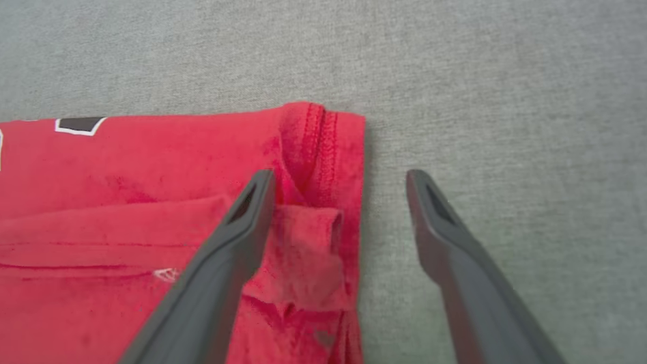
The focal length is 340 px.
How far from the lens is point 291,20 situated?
17.6 centimetres

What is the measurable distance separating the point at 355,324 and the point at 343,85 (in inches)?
4.00

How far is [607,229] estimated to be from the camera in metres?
0.11

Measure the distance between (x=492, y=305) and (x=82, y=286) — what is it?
0.18m

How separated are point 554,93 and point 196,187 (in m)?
0.15

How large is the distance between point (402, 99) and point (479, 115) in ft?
0.11

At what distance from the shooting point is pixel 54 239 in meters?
0.16

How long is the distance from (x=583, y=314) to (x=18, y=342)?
0.24m

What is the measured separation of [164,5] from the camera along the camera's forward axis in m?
0.22

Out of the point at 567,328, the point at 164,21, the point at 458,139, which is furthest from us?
the point at 164,21

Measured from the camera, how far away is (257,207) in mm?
89

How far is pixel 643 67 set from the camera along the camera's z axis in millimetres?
120

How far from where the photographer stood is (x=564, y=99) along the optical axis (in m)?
0.12

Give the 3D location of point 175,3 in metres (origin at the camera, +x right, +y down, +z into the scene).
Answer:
(-0.098, -0.118, 0.213)

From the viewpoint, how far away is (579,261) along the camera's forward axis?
11.2 centimetres

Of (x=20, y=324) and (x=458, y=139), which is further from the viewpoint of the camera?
(x=20, y=324)

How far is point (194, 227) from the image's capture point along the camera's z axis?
0.452 ft

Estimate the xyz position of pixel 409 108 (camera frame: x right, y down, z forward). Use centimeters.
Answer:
(3.7, -3.2, 14.2)

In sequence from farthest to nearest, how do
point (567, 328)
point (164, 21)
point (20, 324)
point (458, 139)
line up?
point (164, 21), point (20, 324), point (458, 139), point (567, 328)

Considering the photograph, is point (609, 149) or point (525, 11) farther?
point (525, 11)

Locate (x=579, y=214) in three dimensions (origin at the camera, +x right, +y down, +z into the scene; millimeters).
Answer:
(92, 12, 115)

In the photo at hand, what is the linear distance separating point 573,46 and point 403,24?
74mm
